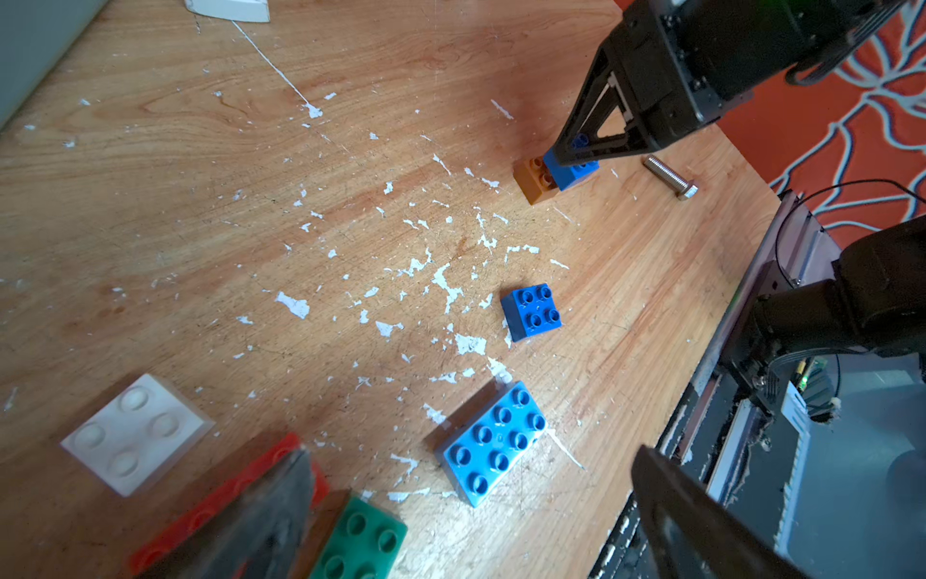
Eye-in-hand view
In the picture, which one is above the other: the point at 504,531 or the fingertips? The fingertips.
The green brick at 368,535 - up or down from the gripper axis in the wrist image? Down.
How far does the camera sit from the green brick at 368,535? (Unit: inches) Roughly 5.9 in.
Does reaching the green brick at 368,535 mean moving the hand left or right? Left.
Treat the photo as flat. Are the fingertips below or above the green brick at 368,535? Above.
